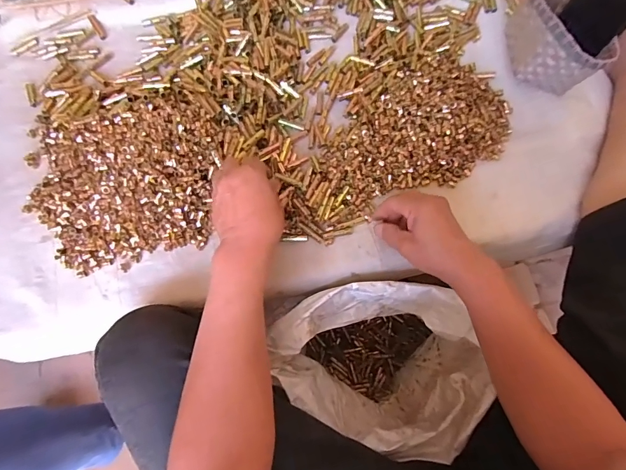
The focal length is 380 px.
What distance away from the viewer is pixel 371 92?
575 mm

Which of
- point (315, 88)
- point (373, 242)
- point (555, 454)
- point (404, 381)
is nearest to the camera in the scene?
point (555, 454)

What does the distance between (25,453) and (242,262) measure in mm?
460

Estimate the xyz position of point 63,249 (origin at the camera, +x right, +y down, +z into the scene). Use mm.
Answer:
(-329, 20, 521)

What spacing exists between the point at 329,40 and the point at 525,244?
1.451 ft

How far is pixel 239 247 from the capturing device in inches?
15.39

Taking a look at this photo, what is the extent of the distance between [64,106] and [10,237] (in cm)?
20.0

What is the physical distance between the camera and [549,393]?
360mm

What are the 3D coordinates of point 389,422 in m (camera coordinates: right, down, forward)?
(0.130, 0.320, 0.623)

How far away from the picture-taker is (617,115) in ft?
1.77

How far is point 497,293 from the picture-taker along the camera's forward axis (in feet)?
1.30

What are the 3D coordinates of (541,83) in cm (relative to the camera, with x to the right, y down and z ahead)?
(33.2, -21.9, 53.9)

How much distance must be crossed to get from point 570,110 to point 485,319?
377mm

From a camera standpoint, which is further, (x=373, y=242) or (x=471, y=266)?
(x=373, y=242)

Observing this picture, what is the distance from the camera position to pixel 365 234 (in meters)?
0.51

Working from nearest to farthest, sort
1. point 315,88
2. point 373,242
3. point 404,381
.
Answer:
point 373,242, point 315,88, point 404,381

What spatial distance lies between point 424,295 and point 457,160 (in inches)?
7.87

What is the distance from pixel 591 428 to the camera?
33.5cm

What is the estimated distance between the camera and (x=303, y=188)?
52.9 centimetres

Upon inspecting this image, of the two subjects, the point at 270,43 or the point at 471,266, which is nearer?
the point at 471,266

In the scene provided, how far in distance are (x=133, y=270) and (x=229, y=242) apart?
7.43 inches

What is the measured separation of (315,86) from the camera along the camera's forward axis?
601 mm
